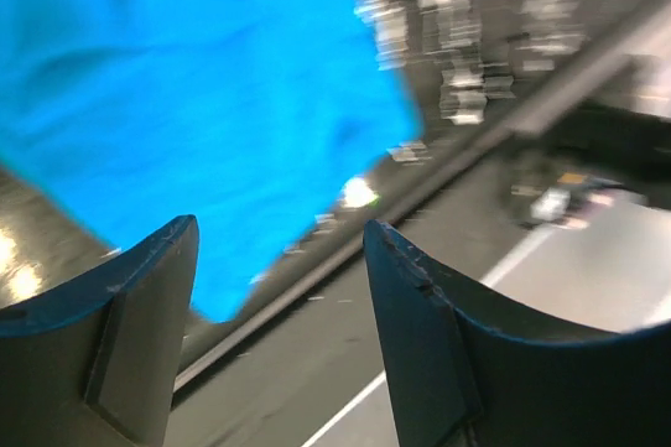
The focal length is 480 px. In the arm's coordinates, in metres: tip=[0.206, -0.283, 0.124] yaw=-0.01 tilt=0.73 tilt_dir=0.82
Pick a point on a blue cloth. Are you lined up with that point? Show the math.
Blue cloth: at (138, 30)
Going straight down, the gripper lands at: (169, 138)
Offset right in the picture ≈ -0.011 m
Offset up in the picture ≈ 0.051 m
Picture right, in the arm's axes = (cos(yaw), sin(yaw)) = (cos(-0.01), sin(-0.01)) = (1.000, -0.010)
Picture up, in the arm's axes = (-sin(yaw), cos(yaw)) = (0.010, 1.000)
Move = offset right × picture right + offset up × picture up = -0.011 × (1.000, -0.010) + 0.051 × (0.010, 1.000) = (-0.010, 0.051) m
Target = tip + move = (0.206, -0.283) + (-0.010, 0.051) = (0.196, -0.232) m
Distance to move = √((-0.010)² + 0.051²) = 0.052 m
Lined up (within 0.02 m)? 0.052 ≥ 0.02, so no
